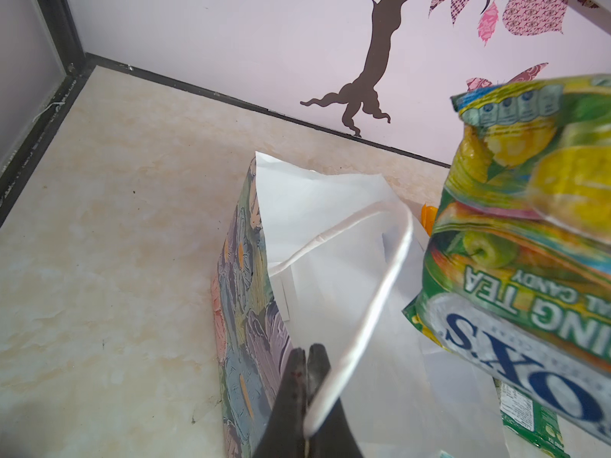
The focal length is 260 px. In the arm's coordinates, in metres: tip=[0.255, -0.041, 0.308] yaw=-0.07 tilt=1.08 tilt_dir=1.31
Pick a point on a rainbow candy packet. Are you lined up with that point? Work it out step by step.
Rainbow candy packet: at (543, 296)
Going straight down, the gripper lands at: (259, 379)
Error right in the image ~ 0.093 m
Error up in the image ~ 0.022 m
Image right, in the arm's axes = (cos(yaw), sin(yaw)) = (cos(-0.07), sin(-0.07)) = (0.998, -0.070)
Image up, in the arm's axes = (-sin(yaw), cos(yaw)) = (0.070, 0.998)
Move = error right * image right + error up * image up = 0.093 * (0.998, -0.070) + 0.022 * (0.070, 0.998) = (0.094, 0.015) m
New position = tip + move = (0.255, -0.041) + (0.094, 0.015) = (0.349, -0.026) m
Distance to move = sqrt(0.094**2 + 0.015**2) = 0.095 m
Lined up (within 0.02 m)? 0.095 >= 0.02, so no
